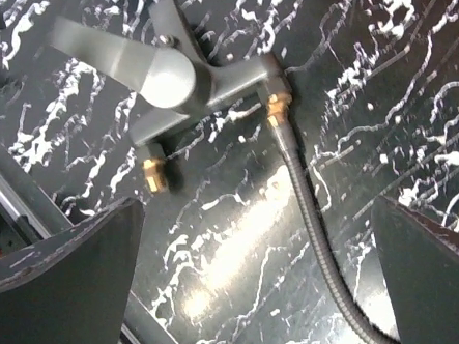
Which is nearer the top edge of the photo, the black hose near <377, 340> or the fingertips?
The fingertips are closer to the top edge than the black hose near <377, 340>.
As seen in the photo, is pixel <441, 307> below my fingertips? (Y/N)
Y.
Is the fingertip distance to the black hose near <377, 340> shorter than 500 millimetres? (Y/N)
Y
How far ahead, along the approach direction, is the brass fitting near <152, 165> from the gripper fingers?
I'd say 6.5 inches.
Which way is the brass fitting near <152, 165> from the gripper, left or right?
Going by the photo, left.
